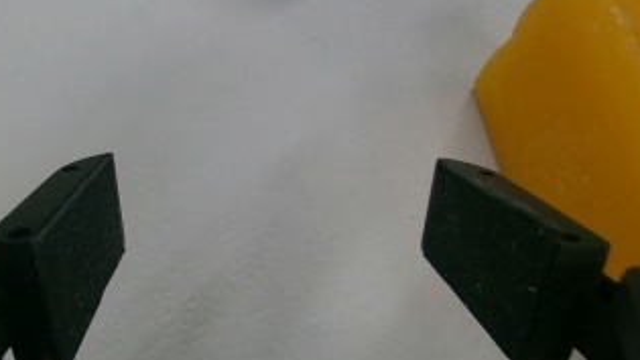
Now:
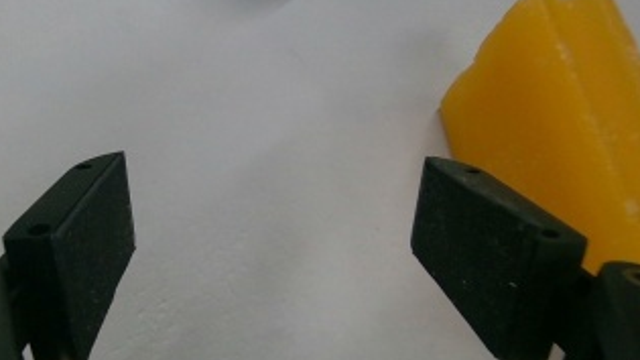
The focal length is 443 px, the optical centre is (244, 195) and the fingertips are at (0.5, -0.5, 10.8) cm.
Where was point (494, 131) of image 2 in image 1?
[538, 108]
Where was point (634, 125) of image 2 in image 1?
out of view
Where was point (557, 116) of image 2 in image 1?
[614, 87]
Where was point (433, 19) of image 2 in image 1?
out of view
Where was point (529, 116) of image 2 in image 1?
[579, 89]
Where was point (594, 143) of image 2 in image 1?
out of view
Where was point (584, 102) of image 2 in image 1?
out of view
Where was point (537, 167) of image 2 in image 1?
[591, 145]
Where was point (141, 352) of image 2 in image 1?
[171, 354]
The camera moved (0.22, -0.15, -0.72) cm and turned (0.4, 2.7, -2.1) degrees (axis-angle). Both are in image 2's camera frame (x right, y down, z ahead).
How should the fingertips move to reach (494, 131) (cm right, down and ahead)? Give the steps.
In image 1: (538, 108)
Lens distortion: small
Without the rotation = (538, 108) rotated by (-0.4, -2.7, 2.1) degrees = (511, 124)
Disparity in x = 511 - 494 = 17 px
Pixels from centre = 511 - 244 = 267 px
Depth = (focal length × move right - pixels from centre × move ahead) / disparity = (443 × 0.22 - 267 × (-0.72)) / 17 = (97.46 - (-192.24)) / 17 = 289.7 / 17 = 17.0 cm
Right of the camera ≈ 9.7 cm
Down from the camera ≈ -2.5 cm
From the fingertips = (right, down, depth) - fingertips = (9.7, -2.5, 17.0) - (0.5, -0.5, 10.8) = (9.2, -2.0, 6.2) cm
Between the fingers? no
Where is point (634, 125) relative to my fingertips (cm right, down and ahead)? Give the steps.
In image 1: out of view, so can't triangulate
Depth ≈ 12.5 cm
Right of the camera ≈ 11.2 cm
Down from the camera ≈ -2.0 cm
From the fingertips = (right, down, depth) - fingertips = (11.2, -2.0, 12.5) - (0.5, -0.5, 10.8) = (10.7, -1.5, 1.7) cm
Between the fingers? no
